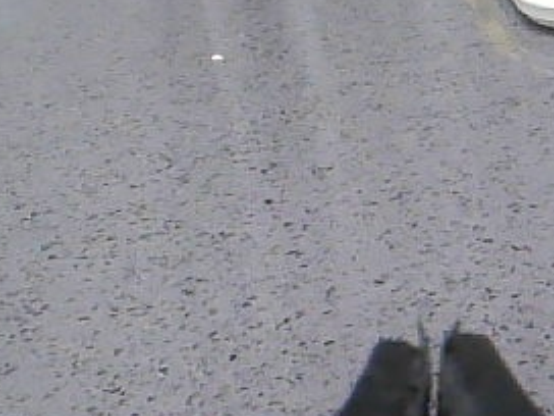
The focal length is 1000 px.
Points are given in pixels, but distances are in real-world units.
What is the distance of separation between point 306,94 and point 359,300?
147 mm

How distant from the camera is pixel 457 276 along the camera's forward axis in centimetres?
25.7

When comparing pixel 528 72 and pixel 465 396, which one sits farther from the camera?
pixel 528 72

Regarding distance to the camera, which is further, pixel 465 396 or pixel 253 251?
pixel 253 251

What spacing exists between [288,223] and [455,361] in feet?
0.634

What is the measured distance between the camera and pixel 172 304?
10.91 inches

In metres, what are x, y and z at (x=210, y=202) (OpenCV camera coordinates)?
(-0.021, -0.002, 0.325)

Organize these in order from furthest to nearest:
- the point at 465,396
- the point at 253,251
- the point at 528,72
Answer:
the point at 528,72 → the point at 253,251 → the point at 465,396

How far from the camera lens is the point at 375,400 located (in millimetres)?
104

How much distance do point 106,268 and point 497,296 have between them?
0.388ft

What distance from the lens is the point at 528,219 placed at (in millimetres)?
273

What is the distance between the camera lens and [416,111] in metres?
0.353

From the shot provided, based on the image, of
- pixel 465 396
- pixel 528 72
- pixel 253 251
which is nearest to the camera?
pixel 465 396

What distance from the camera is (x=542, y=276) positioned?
248mm

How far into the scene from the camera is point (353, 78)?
39.4 centimetres

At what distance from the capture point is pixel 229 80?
0.418 metres

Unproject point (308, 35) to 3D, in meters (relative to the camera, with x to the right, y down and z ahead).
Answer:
(0.014, -0.078, 0.451)

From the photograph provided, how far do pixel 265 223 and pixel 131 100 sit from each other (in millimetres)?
136

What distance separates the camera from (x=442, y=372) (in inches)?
4.31

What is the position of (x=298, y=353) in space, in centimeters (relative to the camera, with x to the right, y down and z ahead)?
(0.5, 3.5, 24.5)

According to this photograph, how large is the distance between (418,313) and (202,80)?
0.204 metres

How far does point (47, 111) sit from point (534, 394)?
27.1 centimetres
